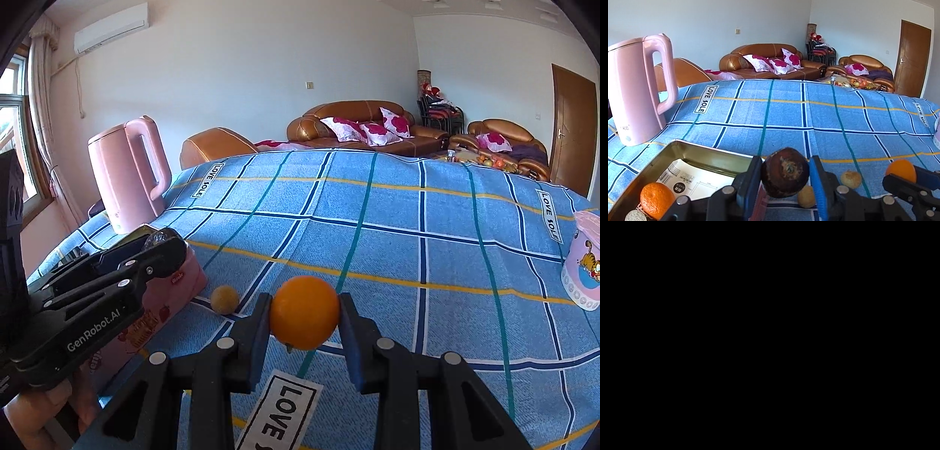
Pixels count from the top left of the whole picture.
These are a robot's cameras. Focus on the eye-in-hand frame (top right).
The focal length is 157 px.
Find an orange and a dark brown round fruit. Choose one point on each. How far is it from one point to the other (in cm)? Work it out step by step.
Orange: pixel (901, 171), depth ≈ 11.6 cm
Dark brown round fruit: pixel (785, 176), depth ≈ 11.0 cm
Gap in the image plane ≈ 11.3 cm
Depth gap = 11.6 - 11.0 = 0.6 cm
Straight-line distance = √(gap in the image plane² + depth gap²) = √(11.3² + 0.6²) = 11.3 cm
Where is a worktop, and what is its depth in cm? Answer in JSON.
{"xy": [841, 115], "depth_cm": 33.7}
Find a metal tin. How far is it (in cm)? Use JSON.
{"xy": [708, 151], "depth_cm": 18.0}
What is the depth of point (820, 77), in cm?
314.6
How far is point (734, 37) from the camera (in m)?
2.308
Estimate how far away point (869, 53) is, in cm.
331.8
